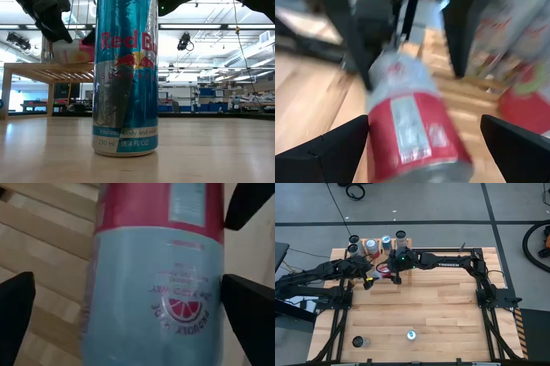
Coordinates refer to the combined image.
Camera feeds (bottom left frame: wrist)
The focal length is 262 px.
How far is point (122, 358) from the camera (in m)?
0.092
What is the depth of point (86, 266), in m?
0.165
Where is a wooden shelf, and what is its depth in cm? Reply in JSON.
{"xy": [29, 216], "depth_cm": 18.2}
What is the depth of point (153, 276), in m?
0.095
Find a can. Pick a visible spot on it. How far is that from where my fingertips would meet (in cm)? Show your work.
Where the fingertips would meet: pixel (134, 288), depth: about 11.0 cm
Can: pixel (161, 240), depth: about 9.9 cm
Forward = object depth - fingertip depth = 9.9 - 11.0 = -1.1 cm
Right of the fingertips: about 0.9 cm
Down from the fingertips: about -2.0 cm
Distance = sqrt(forward^2 + right^2 + down^2) = sqrt((-1.1)^2 + 0.9^2 + (-2.0)^2) = 2.5 cm
